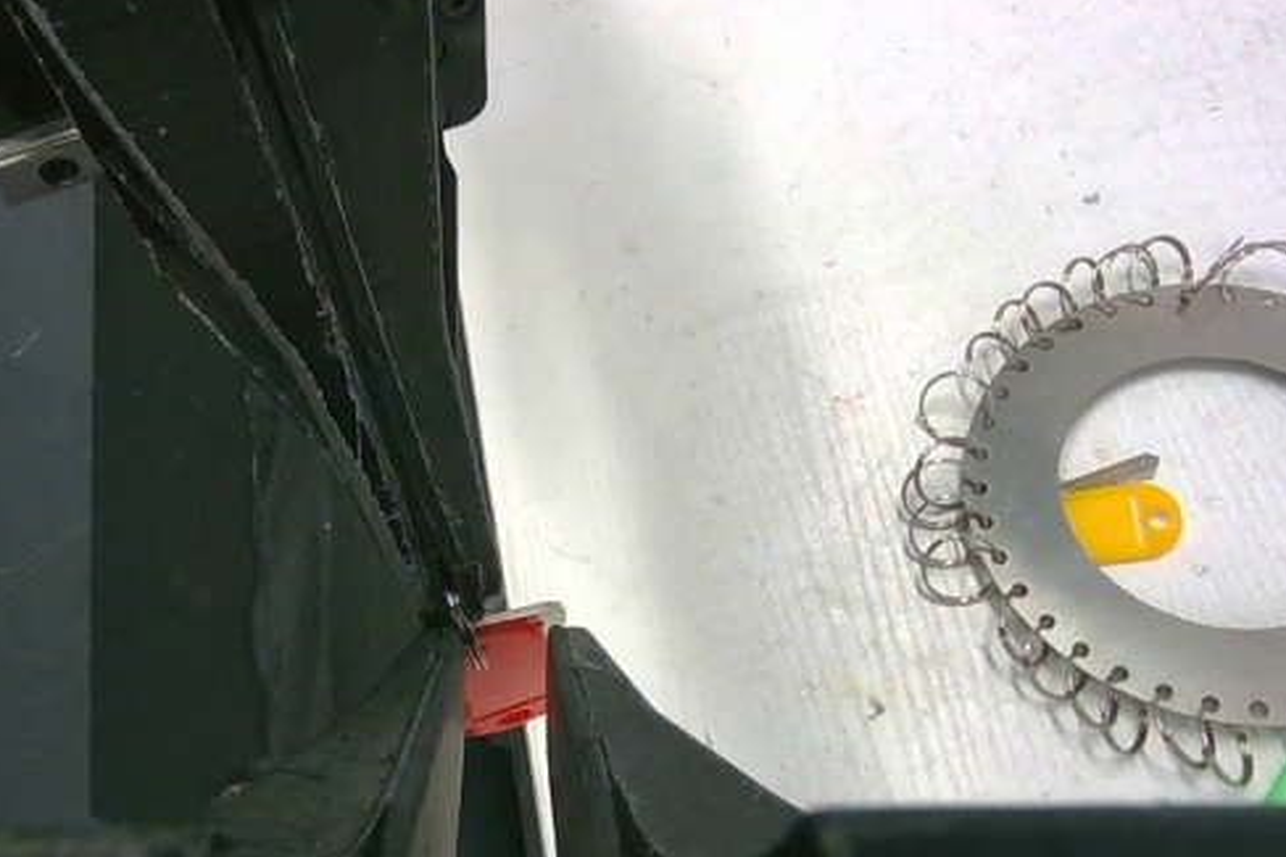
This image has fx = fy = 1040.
Swiping on a touchscreen showing this image from the rounded yellow key tag seen at (1123,523) straight over to the small red key tag seen at (507,676), would the swipe go right or left? -> left
If the small red key tag seen at (507,676) were nudged slightly to the right from the camera's view, would the small red key tag seen at (507,676) and the rounded yellow key tag seen at (1123,523) end up further apart or closer together? -> closer together
Which fits the blank to make this false, closer to or farther from: 'the rounded yellow key tag seen at (1123,523) is ___ the camera than the small red key tag seen at (507,676)'? -> closer to
Were the photo printed and hung upside down on a wall, which of the small red key tag seen at (507,676) or the rounded yellow key tag seen at (1123,523) would be seen nearer the floor? -> the rounded yellow key tag
